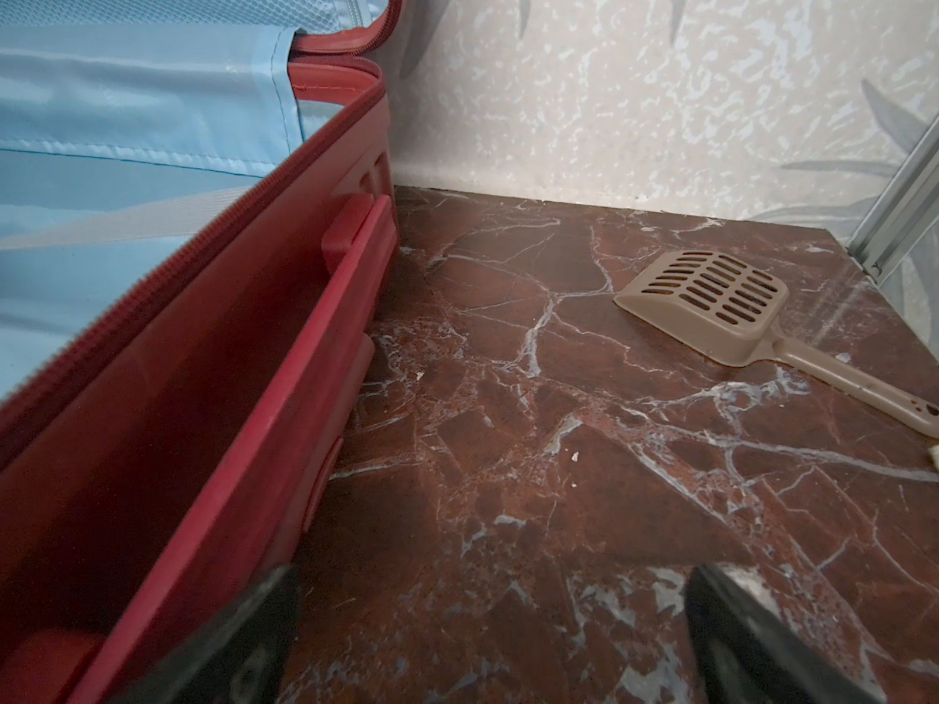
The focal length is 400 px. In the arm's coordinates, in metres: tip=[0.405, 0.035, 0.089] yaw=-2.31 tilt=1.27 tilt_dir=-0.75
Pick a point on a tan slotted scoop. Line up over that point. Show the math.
Tan slotted scoop: pixel (703, 297)
Going straight down, the gripper lands at: (486, 660)
Gap right in the picture ≈ 0.147 m
Gap up in the picture ≈ 0.188 m
Picture right, in the arm's axes = (cos(yaw), sin(yaw)) = (cos(-2.31), sin(-2.31)) = (-0.674, -0.739)
Picture up, in the arm's axes = (-sin(yaw), cos(yaw)) = (0.739, -0.674)
Move = gap right * picture right + gap up * picture up = 0.147 * (-0.674, -0.739) + 0.188 * (0.739, -0.674) = (0.040, -0.235) m
New position = tip + move = (0.405, 0.035) + (0.040, -0.235) = (0.445, -0.200) m
Distance to move = sqrt(0.040^2 + (-0.235)^2) = 0.238 m
Already lined up (within 0.02 m)? 0.238 >= 0.02, so no
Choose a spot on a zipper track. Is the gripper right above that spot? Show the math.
Zipper track: pixel (148, 294)
Going straight down, the gripper lands at: (486, 660)
Gap right in the picture ≈ -0.081 m
Gap up in the picture ≈ 0.041 m
Picture right, in the arm's axes = (cos(yaw), sin(yaw)) = (cos(-2.31), sin(-2.31)) = (-0.674, -0.739)
Picture up, in the arm's axes = (-sin(yaw), cos(yaw)) = (0.739, -0.674)
Move = gap right * picture right + gap up * picture up = -0.081 * (-0.674, -0.739) + 0.041 * (0.739, -0.674) = (0.085, 0.032) m
New position = tip + move = (0.405, 0.035) + (0.085, 0.032) = (0.490, 0.067) m
Distance to move = sqrt(0.085^2 + 0.032^2) = 0.091 m
Lined up (within 0.02 m)? 0.091 >= 0.02, so no
